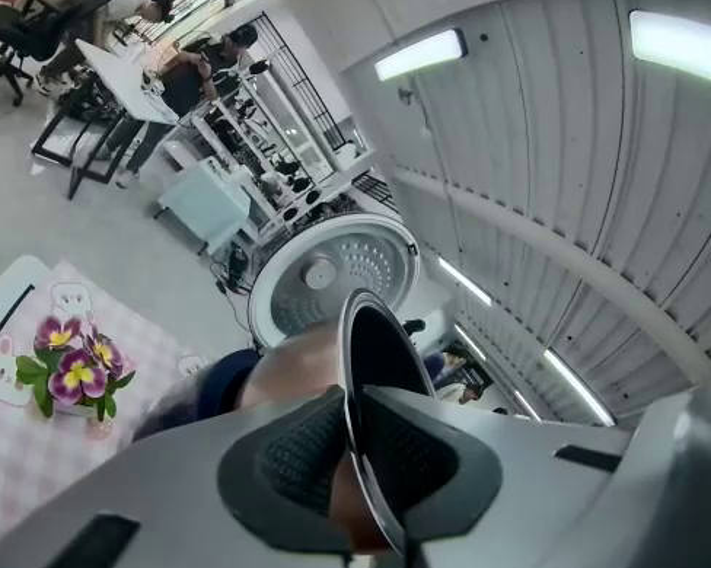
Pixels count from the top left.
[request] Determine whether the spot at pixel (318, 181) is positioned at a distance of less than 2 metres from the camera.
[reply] No
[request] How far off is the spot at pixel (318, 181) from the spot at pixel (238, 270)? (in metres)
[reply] Approximately 2.029 metres.
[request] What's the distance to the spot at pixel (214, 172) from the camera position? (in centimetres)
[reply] About 158.8 centimetres.
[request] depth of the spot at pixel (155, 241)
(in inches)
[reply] Around 53.5 inches.
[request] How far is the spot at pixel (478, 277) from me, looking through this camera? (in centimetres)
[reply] The camera is 360.7 centimetres from the spot at pixel (478, 277).
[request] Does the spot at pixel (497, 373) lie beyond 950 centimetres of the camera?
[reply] No
